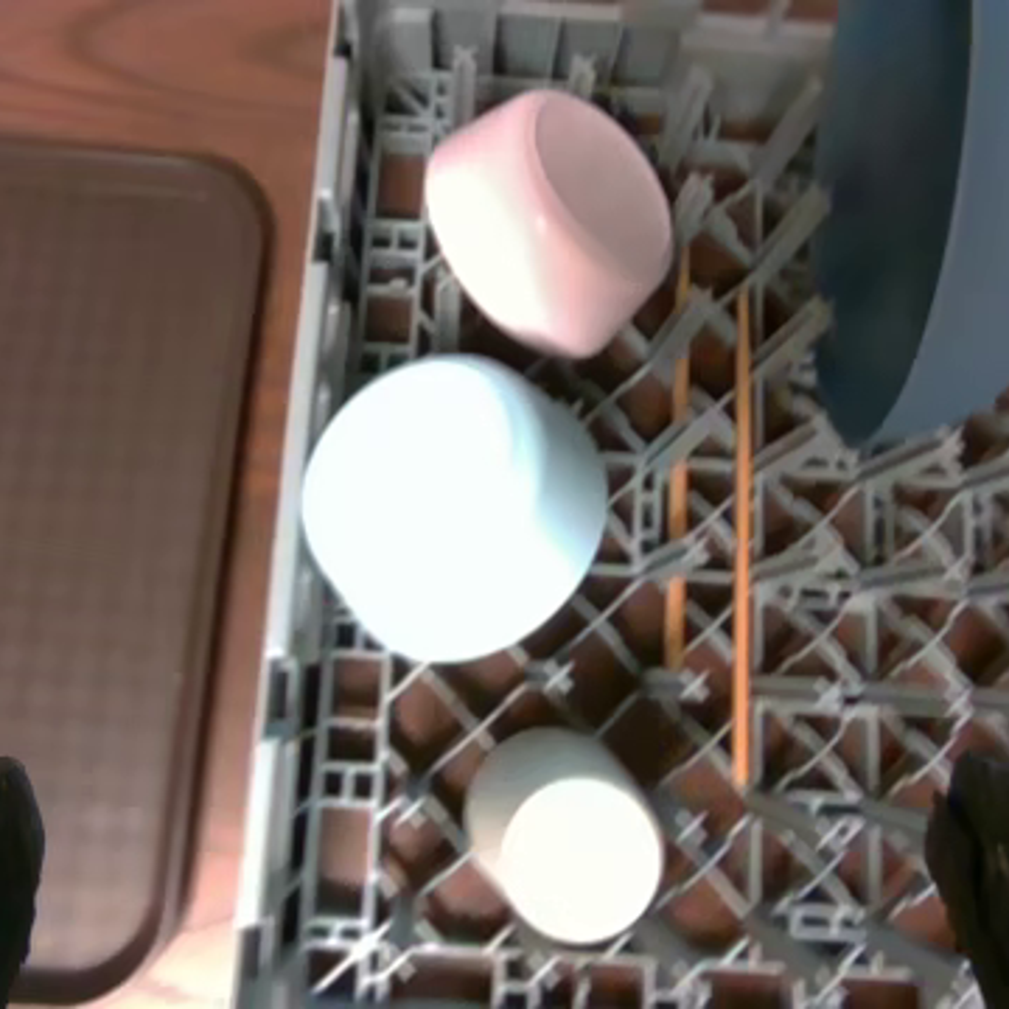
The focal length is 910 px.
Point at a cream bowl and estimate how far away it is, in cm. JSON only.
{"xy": [550, 220], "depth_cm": 35.8}
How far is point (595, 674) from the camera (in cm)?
43.3
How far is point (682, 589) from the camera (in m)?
0.434
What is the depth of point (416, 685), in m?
0.432
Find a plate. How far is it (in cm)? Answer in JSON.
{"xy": [971, 197], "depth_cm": 23.4}
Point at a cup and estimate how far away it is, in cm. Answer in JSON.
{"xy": [564, 845], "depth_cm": 32.9}
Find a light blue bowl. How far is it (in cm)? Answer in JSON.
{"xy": [455, 505], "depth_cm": 31.3}
